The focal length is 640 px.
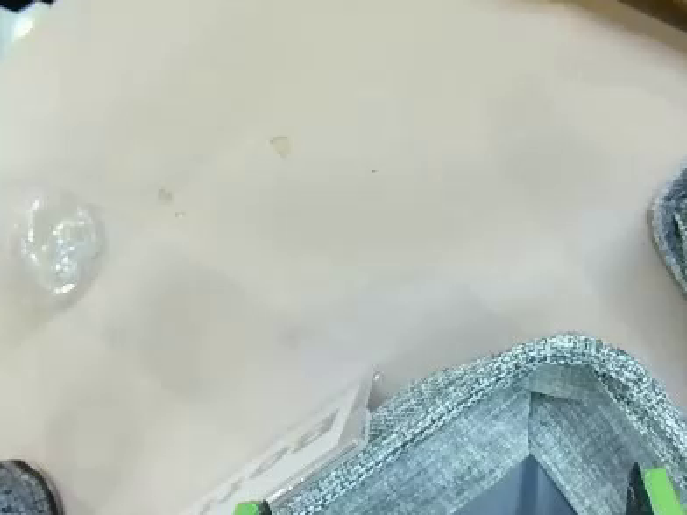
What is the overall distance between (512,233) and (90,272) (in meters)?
0.20

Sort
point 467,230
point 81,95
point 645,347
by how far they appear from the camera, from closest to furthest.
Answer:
point 645,347 → point 467,230 → point 81,95

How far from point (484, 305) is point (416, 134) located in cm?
7.7

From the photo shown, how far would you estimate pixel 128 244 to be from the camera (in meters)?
0.29

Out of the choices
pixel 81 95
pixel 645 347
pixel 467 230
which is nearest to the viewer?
pixel 645 347

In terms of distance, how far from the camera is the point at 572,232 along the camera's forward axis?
0.781 feet

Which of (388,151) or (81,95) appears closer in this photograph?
(388,151)

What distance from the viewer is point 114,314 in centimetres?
28.5

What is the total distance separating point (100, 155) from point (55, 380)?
11.6 centimetres

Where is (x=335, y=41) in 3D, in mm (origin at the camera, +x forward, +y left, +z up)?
(283, 3, 100)

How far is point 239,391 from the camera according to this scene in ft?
0.85

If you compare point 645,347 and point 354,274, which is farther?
point 354,274

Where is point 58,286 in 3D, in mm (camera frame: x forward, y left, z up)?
(297, 143, -12)

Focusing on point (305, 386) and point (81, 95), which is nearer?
point (305, 386)

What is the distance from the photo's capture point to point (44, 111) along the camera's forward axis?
1.068 feet

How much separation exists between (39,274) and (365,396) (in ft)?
0.62

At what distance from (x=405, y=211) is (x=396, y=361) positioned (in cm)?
6.1

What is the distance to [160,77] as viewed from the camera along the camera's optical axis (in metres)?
0.31

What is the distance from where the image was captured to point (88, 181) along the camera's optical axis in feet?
1.00

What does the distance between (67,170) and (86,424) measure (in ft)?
0.43

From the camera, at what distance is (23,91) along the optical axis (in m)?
0.33

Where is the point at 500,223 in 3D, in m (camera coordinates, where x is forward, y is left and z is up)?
(0.246, -0.062, 0.014)

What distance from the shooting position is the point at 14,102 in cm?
33.5
